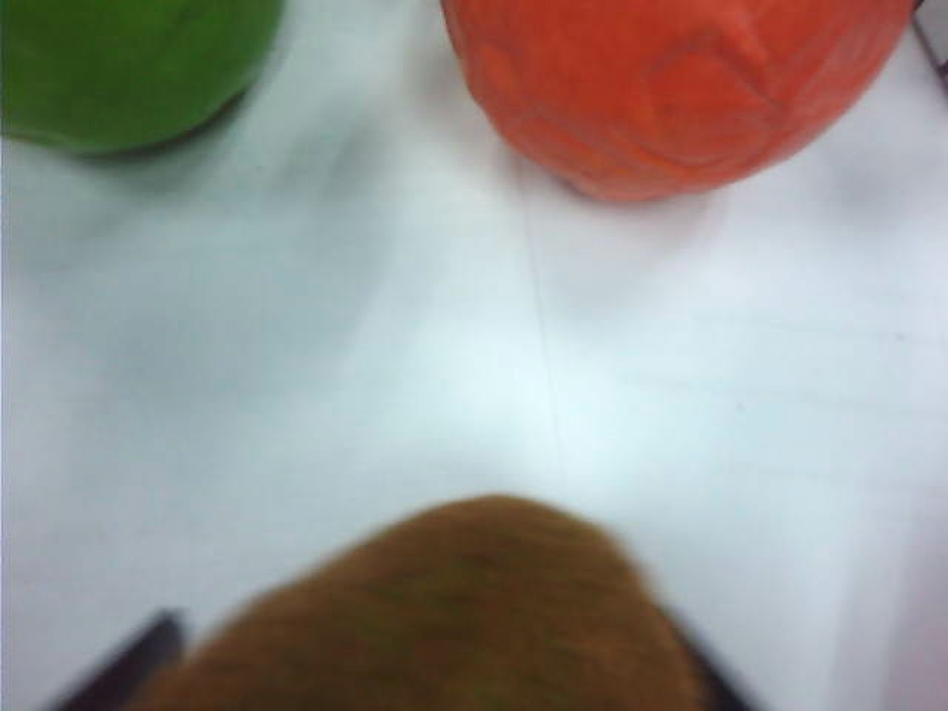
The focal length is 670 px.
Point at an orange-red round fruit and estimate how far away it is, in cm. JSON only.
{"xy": [667, 89], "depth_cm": 9.5}
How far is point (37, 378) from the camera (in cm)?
12.8
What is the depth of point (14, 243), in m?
0.137
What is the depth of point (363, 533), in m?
0.119
